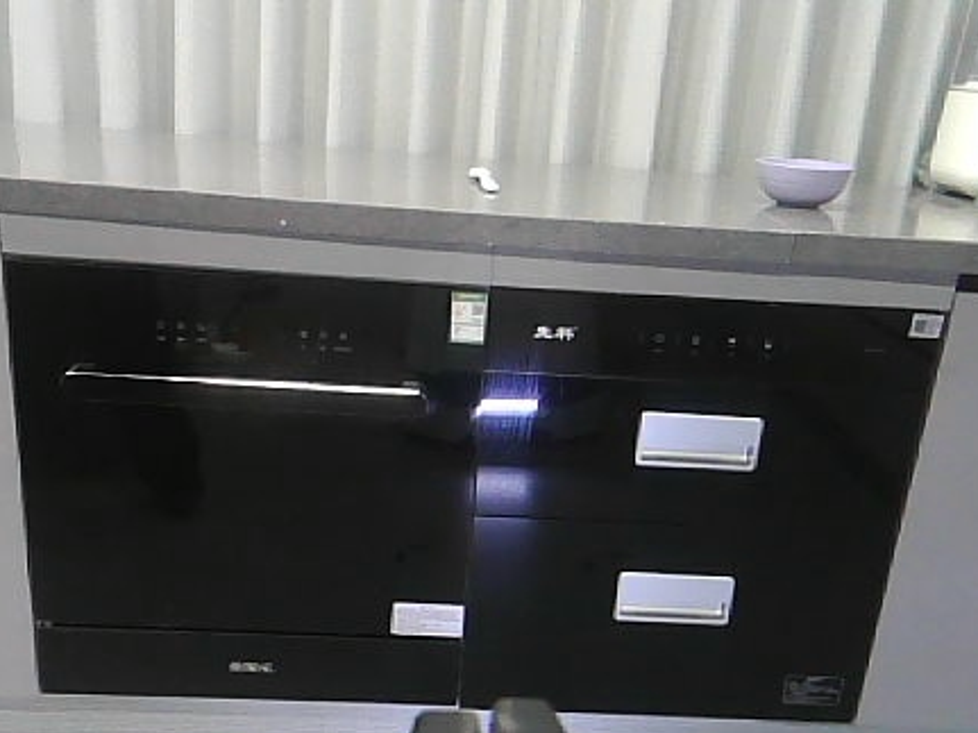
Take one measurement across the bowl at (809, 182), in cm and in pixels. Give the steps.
Real span ~ 11.8 cm
Edge pixels: (757, 180), (846, 185)
Apparent span = sqrt((846 - 757)**2 + (185 - 180)**2) = 89 px
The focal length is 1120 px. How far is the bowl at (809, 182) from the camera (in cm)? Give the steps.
Distance from the camera = focal length * real span / apparent span = 1120 * 11.8 / 89 = 148.5 cm
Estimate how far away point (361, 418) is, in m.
1.44
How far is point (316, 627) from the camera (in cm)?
155.8
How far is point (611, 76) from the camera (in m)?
1.93
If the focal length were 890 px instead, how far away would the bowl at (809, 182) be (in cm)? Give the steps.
Distance from the camera = focal length * real span / apparent span = 890 * 11.8 / 89 = 118.0 cm
